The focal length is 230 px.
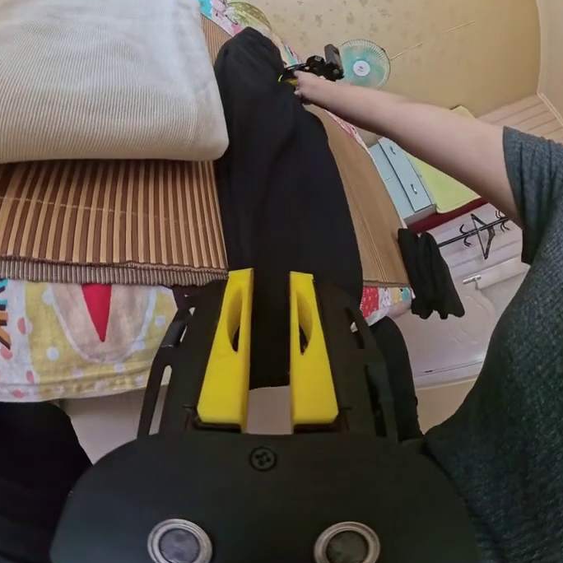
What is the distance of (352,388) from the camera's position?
69 mm

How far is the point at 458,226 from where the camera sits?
1.71 m

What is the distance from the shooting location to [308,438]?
5.1cm

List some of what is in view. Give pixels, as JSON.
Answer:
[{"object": "folded beige garment", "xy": [57, 72]}, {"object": "bamboo mat", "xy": [48, 212]}, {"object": "black pants", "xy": [283, 188]}]

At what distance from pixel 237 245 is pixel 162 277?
7.8 centimetres

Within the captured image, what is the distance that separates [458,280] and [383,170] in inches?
47.51

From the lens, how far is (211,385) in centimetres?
6.8

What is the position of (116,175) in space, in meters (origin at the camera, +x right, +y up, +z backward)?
(-0.127, 0.081, -0.140)

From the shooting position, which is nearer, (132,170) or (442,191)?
(132,170)

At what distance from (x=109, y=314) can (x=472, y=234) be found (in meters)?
2.33

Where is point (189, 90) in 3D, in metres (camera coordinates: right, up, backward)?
(-0.076, 0.160, -0.145)

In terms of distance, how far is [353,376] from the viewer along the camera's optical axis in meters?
0.07

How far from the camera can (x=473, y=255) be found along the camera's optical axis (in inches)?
64.81

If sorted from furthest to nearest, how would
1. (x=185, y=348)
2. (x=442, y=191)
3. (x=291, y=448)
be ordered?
1. (x=442, y=191)
2. (x=185, y=348)
3. (x=291, y=448)

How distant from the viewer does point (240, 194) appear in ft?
0.73

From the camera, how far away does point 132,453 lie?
0.138 feet

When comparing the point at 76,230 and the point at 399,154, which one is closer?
the point at 76,230
